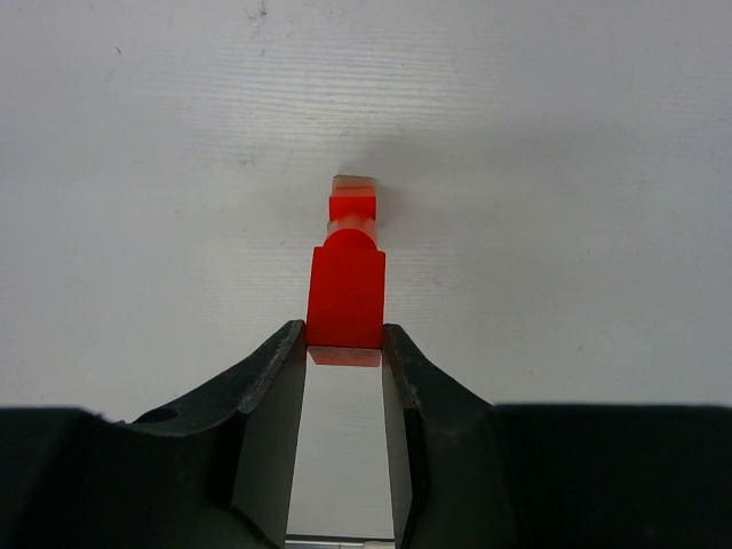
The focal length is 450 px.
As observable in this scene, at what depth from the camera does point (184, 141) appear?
295 millimetres

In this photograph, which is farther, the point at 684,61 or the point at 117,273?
the point at 117,273

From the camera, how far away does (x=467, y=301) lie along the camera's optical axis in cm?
32.2

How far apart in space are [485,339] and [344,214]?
167 mm

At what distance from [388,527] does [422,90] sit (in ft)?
1.166

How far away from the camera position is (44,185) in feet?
1.011

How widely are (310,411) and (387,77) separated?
25.1 cm

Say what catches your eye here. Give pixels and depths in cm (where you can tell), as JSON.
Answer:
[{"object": "red block", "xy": [345, 300], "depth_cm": 14.8}, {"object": "tan block", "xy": [356, 182]}]

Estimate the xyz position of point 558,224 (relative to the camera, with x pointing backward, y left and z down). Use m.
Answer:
(-0.302, -0.134, -0.039)

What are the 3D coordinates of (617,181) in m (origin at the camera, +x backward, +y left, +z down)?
(-0.291, -0.168, -0.066)

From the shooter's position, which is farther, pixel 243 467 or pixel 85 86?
pixel 85 86

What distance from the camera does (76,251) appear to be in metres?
0.322

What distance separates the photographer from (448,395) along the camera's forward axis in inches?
3.36

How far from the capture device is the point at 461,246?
0.310 metres

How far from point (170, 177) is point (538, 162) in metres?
0.245

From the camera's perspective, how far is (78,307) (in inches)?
13.25

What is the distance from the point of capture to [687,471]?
0.101ft
